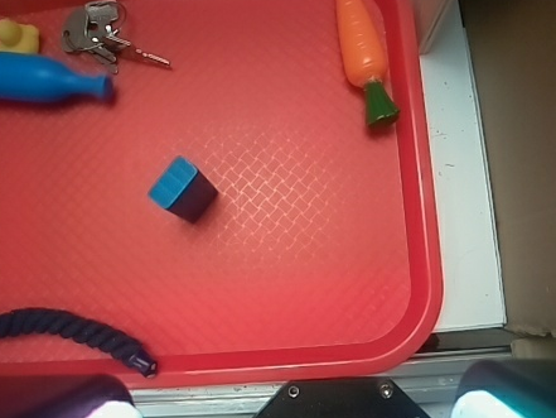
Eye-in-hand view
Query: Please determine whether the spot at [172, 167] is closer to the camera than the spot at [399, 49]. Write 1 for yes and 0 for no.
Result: 1
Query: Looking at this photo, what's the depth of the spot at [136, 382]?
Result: I'd say 10.5 inches.
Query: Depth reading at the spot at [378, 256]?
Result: It's roughly 11.2 inches from the lens.
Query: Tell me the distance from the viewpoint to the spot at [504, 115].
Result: About 10.4 inches from the camera.
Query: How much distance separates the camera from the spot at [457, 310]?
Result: 10.9 inches or so.
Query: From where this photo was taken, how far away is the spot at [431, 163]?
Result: 11.6 inches from the camera.
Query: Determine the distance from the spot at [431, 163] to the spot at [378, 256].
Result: I'd say 3.0 inches.
